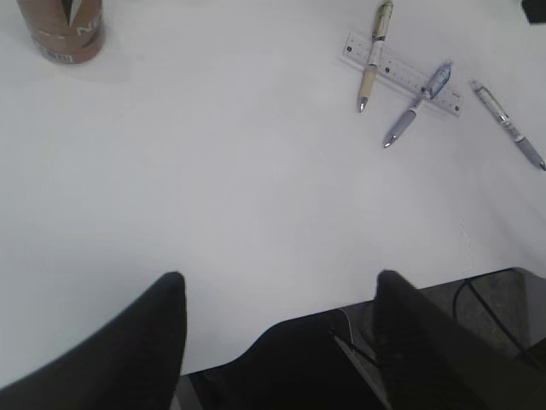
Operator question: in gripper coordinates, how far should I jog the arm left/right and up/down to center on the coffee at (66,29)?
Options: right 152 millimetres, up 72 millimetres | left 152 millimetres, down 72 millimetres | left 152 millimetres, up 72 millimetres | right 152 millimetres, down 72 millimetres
left 152 millimetres, up 72 millimetres
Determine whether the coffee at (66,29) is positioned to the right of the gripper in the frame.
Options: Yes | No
No
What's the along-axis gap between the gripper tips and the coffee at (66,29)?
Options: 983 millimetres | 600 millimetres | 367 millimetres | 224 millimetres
224 millimetres
